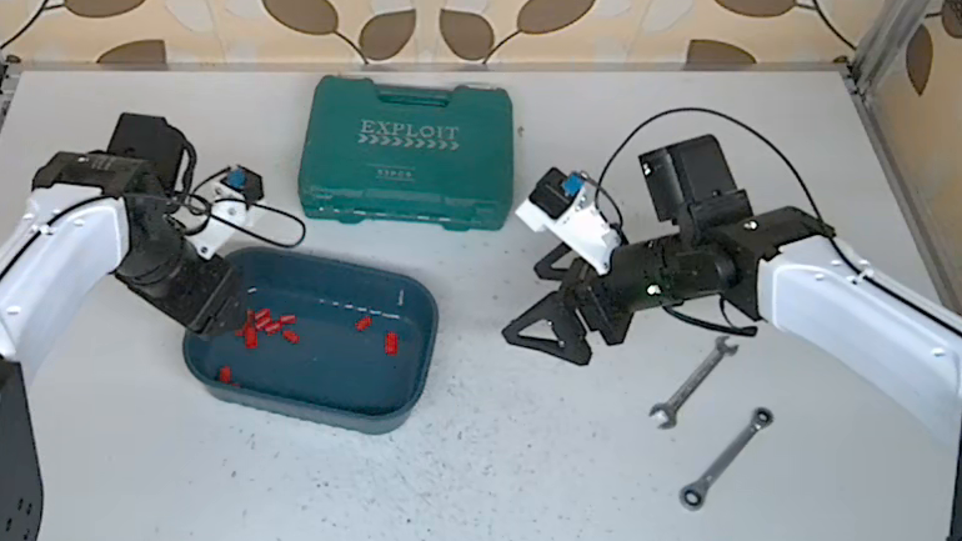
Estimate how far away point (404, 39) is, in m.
1.239
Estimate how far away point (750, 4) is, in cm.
118.9
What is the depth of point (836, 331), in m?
0.582
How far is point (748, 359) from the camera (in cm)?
96.3
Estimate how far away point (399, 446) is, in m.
0.907
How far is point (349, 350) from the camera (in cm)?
97.5
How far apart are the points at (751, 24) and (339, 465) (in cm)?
76.8
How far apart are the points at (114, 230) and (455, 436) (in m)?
0.448
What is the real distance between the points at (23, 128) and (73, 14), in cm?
16.3
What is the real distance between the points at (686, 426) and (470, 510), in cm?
23.5
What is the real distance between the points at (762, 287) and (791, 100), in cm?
64.8
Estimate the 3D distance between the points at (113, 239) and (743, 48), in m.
0.944
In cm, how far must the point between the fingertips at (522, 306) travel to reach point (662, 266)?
15.4
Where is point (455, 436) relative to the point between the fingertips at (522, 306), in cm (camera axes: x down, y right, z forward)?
13.8, -5.8, 5.5
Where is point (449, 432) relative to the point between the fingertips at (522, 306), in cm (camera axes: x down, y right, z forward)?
13.4, -6.4, 5.7
